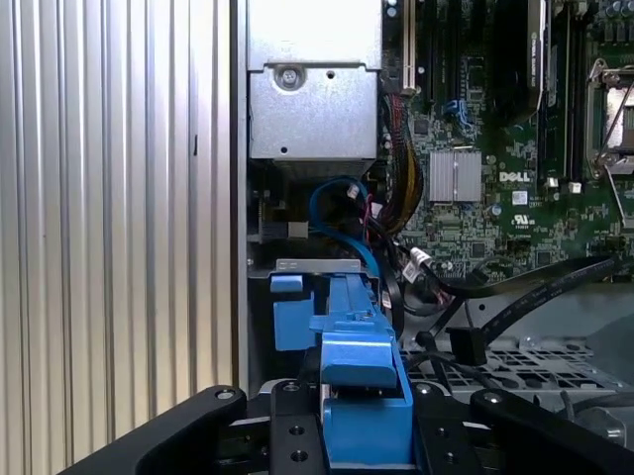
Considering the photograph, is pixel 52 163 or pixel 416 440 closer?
pixel 416 440

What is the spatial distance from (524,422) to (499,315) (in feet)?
0.252

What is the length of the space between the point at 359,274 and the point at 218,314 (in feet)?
0.639

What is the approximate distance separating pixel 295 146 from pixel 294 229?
74 mm

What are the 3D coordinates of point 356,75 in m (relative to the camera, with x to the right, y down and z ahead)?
(0.019, -0.081, 0.190)

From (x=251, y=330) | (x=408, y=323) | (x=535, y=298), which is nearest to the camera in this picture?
(x=535, y=298)

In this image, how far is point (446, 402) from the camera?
0.360ft

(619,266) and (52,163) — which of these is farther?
(52,163)

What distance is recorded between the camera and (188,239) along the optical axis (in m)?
0.361

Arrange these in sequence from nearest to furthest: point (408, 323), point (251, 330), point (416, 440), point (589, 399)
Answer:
point (416, 440) → point (251, 330) → point (589, 399) → point (408, 323)

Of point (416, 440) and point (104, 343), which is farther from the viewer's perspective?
point (104, 343)

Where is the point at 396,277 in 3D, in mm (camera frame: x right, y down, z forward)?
(51, 23, 255)

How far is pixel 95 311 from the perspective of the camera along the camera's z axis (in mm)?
359

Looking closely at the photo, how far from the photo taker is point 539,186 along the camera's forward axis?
13.20 inches

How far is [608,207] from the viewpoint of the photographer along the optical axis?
0.337 metres

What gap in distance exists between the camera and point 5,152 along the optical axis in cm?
35.4

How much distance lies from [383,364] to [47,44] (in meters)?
0.419

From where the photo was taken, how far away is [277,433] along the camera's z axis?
88mm

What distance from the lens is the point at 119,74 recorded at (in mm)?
354

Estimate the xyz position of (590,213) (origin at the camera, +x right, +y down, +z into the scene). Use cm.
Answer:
(23.8, -2.5, 33.7)

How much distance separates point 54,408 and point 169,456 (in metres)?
0.365

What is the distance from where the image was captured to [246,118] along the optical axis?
0.622 feet

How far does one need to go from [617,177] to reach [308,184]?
0.892 feet
